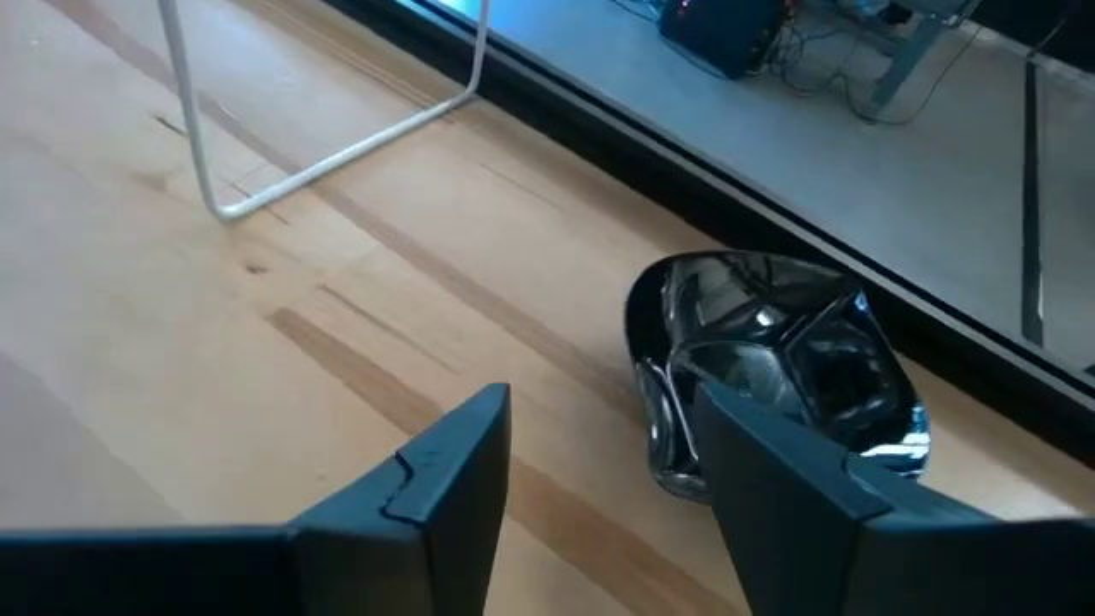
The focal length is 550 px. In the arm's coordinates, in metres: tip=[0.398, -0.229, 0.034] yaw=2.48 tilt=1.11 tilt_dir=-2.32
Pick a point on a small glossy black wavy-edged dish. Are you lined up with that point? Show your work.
Small glossy black wavy-edged dish: pixel (779, 375)
Spot straight below the gripper: (561, 501)
Offset right in the picture ≈ 0.063 m
Offset up in the picture ≈ 0.036 m
Picture right, in the arm's axes = (cos(yaw), sin(yaw)) = (cos(2.48), sin(2.48)) = (-0.789, 0.614)
Picture up, in the arm's axes = (-sin(yaw), cos(yaw)) = (-0.614, -0.789)
Move = offset right * picture right + offset up * picture up = 0.063 * (-0.789, 0.614) + 0.036 * (-0.614, -0.789) = (-0.072, 0.010) m
Goal = tip + move = (0.398, -0.229) + (-0.072, 0.010) = (0.326, -0.219) m
Distance to move = sqrt((-0.072)^2 + 0.010^2) = 0.073 m
Lined up (within 0.02 m)? 0.073 >= 0.02, so no
